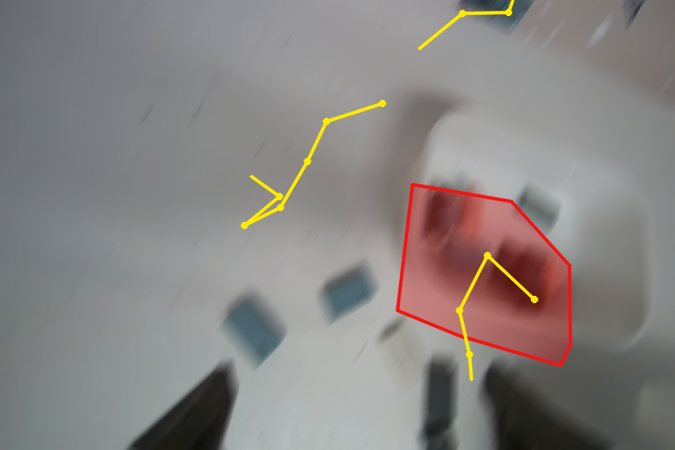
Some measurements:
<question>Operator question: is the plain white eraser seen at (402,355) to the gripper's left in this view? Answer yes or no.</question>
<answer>no</answer>
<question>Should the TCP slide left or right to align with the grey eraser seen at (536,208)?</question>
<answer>right</answer>
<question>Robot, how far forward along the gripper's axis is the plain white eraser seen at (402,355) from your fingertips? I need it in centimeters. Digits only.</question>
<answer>9.9</answer>
